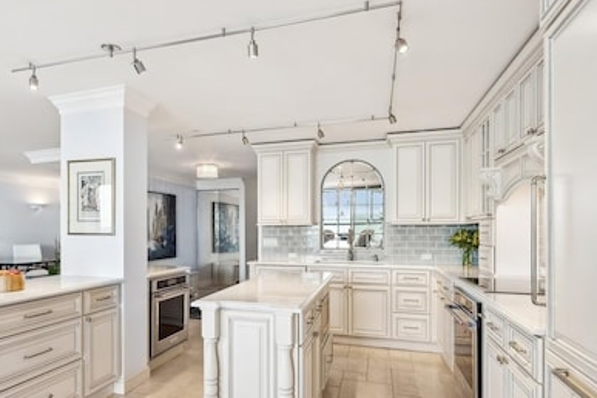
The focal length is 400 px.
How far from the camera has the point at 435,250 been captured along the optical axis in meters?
5.34

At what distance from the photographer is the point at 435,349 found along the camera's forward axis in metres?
4.63

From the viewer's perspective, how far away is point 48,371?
2.37m

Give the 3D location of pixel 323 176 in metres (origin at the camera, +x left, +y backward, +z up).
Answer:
(-0.30, -5.72, 0.29)

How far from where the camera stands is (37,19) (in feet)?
6.88

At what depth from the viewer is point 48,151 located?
546 cm

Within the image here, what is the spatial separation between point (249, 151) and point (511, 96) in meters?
3.57

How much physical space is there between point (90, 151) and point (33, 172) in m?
5.42

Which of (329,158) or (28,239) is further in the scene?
(28,239)

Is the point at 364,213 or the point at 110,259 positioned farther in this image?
the point at 364,213

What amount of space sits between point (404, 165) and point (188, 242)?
551cm

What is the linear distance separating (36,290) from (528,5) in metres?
3.39

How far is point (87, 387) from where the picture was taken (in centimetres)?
269

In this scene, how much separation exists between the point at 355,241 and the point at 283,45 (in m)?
3.46

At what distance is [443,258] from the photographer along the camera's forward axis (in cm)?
532

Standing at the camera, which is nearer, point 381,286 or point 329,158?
point 381,286

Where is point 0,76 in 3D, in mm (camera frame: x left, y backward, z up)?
(2267, -2793, 932)

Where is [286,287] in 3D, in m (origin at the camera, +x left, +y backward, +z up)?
(0.10, -2.73, -0.63)

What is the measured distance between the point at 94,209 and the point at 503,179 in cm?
339

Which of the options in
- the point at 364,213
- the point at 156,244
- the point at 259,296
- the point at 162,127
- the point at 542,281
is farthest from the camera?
the point at 156,244

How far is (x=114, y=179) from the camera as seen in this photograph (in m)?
3.22

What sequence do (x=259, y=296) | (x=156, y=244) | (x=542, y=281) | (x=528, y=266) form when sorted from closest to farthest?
(x=259, y=296) → (x=542, y=281) → (x=528, y=266) → (x=156, y=244)

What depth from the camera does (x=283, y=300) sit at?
2.24m
